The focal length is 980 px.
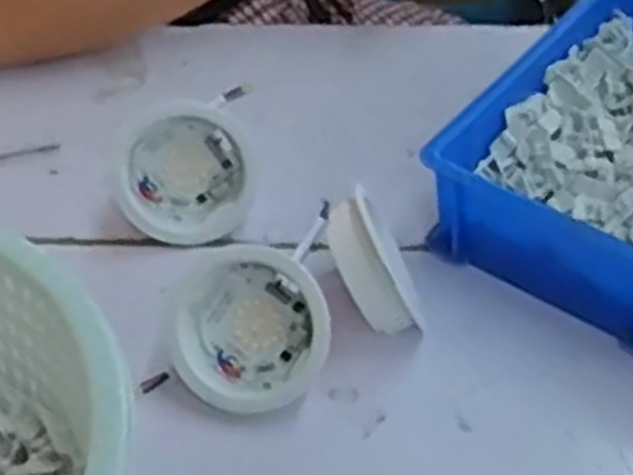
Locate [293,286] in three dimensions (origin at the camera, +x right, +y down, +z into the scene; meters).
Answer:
(-0.010, 0.022, 0.442)

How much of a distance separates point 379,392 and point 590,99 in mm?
194

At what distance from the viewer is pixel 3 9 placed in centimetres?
61.1

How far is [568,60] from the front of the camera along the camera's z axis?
0.52 meters

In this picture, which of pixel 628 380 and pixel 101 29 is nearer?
pixel 628 380

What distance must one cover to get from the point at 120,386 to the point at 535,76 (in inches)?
11.21

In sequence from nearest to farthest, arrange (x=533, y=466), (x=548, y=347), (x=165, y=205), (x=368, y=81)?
(x=533, y=466)
(x=548, y=347)
(x=165, y=205)
(x=368, y=81)

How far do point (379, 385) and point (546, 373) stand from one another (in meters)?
0.08

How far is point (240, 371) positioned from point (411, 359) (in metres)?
0.08

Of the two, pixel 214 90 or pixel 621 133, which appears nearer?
pixel 621 133

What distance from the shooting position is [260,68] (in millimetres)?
625

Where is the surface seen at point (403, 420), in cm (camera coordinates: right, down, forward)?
(3.9, 8.2, 43.5)

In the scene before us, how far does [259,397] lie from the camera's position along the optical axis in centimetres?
43.6

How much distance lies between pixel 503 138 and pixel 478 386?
0.13 m

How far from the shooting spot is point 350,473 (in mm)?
420

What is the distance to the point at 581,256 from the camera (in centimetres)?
43.4

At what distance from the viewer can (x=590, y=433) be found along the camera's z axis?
42.1 cm

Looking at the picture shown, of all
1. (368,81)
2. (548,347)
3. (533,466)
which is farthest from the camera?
(368,81)

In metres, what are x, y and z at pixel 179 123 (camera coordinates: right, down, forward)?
(-0.070, -0.059, 0.514)

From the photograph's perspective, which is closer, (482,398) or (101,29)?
(482,398)

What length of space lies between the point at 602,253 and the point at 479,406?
3.45 inches

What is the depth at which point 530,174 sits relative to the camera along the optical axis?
0.48 metres

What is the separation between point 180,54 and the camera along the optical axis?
64.3cm
